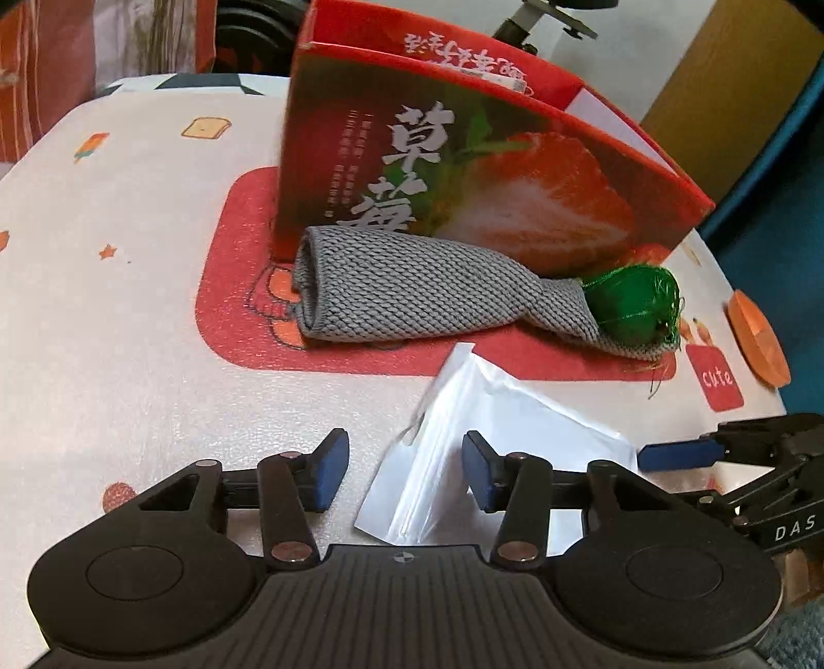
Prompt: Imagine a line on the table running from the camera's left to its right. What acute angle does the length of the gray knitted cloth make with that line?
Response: 8 deg

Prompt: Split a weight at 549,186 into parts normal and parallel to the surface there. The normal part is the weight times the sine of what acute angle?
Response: 1 deg

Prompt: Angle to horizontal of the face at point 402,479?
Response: 6 deg

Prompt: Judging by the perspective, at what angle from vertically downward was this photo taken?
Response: 39 deg

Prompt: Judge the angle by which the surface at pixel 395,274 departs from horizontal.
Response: 27 deg

